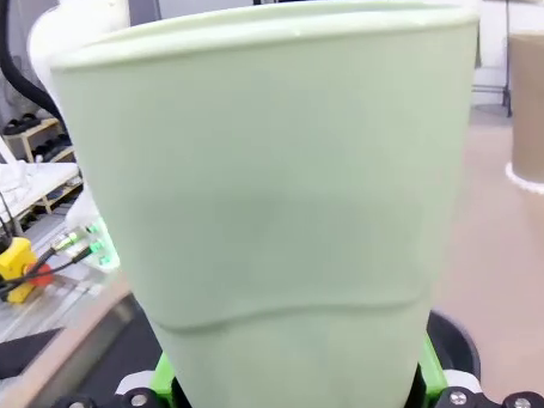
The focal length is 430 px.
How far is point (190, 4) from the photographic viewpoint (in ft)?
12.33

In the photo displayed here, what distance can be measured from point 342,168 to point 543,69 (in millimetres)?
414

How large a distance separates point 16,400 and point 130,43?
11.63 inches

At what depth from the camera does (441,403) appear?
3.67 inches

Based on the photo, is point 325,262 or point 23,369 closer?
point 325,262

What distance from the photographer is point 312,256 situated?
0.231ft

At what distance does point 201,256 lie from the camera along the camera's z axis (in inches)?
2.81

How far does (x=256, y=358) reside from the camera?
0.08 meters

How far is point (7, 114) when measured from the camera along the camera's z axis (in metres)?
2.70

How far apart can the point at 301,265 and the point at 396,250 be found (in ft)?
0.06

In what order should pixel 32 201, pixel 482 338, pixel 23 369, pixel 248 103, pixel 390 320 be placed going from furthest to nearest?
pixel 32 201, pixel 23 369, pixel 482 338, pixel 390 320, pixel 248 103

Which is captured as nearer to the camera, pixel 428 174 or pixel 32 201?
pixel 428 174

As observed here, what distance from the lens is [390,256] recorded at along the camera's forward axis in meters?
0.07

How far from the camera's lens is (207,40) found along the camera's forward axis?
0.173 ft

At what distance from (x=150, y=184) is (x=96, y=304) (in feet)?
1.02

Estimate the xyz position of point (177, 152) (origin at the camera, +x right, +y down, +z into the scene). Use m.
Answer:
(-0.014, -0.007, 0.061)

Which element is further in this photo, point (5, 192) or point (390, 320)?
point (5, 192)

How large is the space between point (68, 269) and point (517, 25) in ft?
12.29

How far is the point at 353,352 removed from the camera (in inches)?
3.30

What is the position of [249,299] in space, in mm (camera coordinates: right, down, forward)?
(-4, 17, 76)

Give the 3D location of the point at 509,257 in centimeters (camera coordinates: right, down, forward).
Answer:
(19.5, 4.3, 31.7)

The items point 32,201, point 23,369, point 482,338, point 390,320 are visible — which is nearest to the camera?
point 390,320
